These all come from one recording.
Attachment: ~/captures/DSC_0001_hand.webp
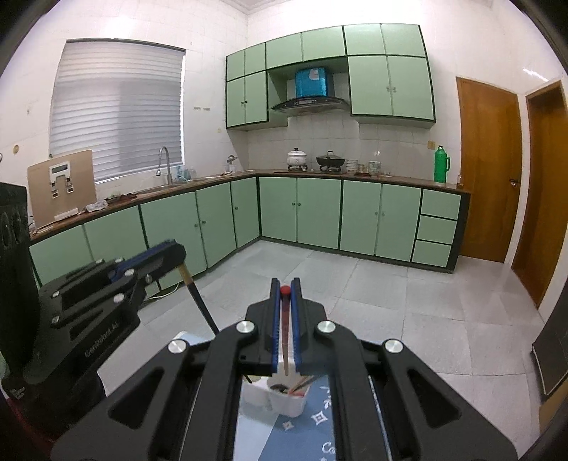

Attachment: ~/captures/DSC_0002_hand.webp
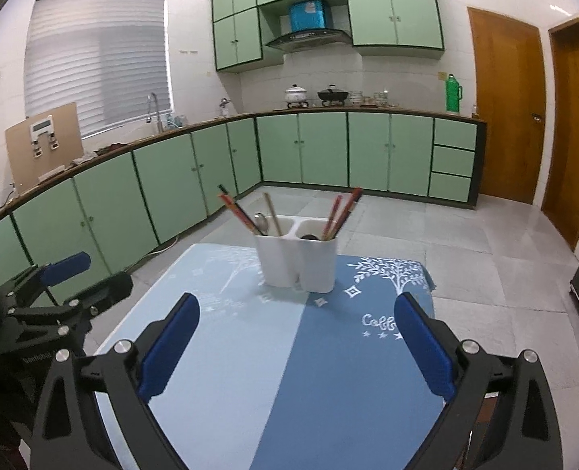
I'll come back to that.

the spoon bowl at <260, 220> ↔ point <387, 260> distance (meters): 0.29
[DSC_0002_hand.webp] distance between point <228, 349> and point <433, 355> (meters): 0.35
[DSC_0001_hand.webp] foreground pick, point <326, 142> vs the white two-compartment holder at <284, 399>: white two-compartment holder at <284, 399>
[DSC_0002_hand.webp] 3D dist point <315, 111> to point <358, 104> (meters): 0.40
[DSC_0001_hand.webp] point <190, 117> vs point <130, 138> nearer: point <130, 138>
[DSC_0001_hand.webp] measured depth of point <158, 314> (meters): 1.27
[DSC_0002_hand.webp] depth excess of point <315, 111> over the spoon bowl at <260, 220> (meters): 1.51
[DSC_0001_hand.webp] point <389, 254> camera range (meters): 1.87
